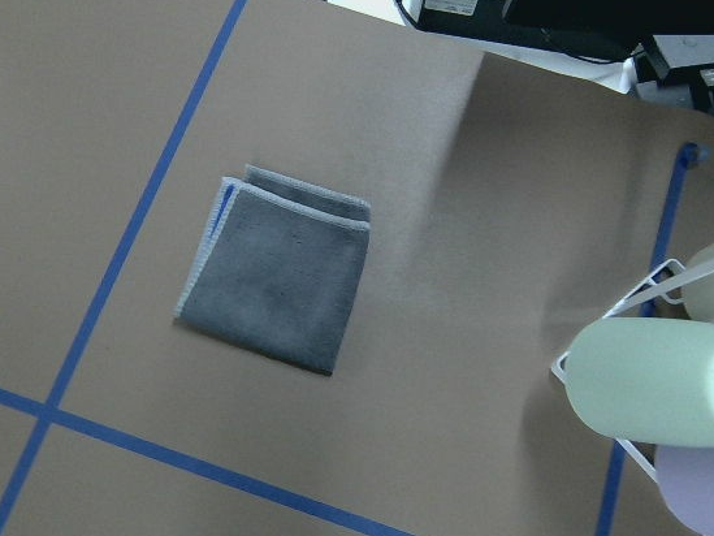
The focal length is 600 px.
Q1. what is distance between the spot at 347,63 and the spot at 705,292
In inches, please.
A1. 12.9

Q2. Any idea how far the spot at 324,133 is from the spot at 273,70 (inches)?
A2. 2.8

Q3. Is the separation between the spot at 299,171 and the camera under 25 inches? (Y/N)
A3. Y

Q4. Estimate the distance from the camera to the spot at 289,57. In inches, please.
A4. 20.3

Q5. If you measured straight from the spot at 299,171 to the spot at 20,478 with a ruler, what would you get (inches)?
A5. 12.0

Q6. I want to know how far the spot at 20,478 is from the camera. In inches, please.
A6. 16.2

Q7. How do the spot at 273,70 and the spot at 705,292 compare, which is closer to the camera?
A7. spot at 705,292

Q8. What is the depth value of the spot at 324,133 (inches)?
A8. 19.6

